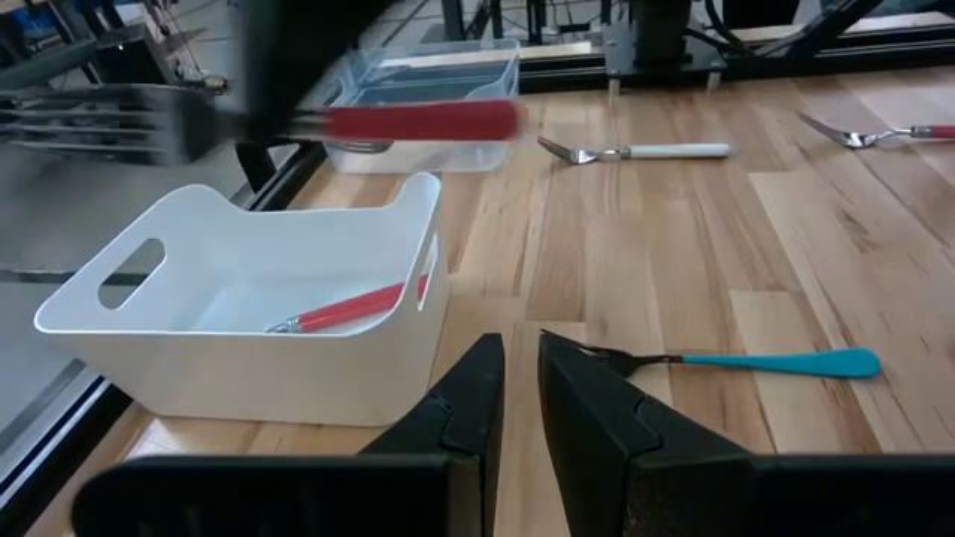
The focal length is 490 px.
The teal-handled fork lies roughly 233mm from the fingertips.
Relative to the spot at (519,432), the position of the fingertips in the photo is higher.
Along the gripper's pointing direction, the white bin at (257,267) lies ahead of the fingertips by 246mm.
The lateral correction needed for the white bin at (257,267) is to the left.
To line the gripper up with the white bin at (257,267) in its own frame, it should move 180mm left and 65mm down.
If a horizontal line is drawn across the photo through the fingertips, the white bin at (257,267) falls above it.
